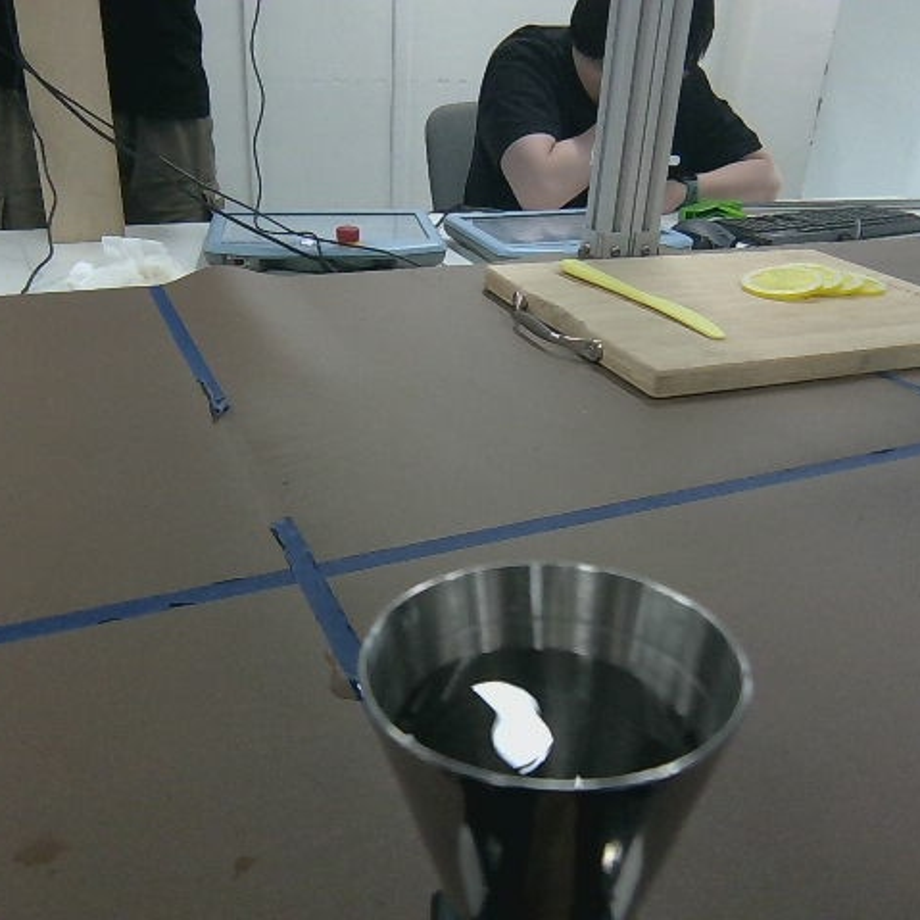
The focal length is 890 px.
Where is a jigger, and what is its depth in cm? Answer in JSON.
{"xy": [557, 857], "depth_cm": 15.0}
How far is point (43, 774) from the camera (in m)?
0.243
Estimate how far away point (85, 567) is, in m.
0.334
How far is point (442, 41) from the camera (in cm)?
256.4
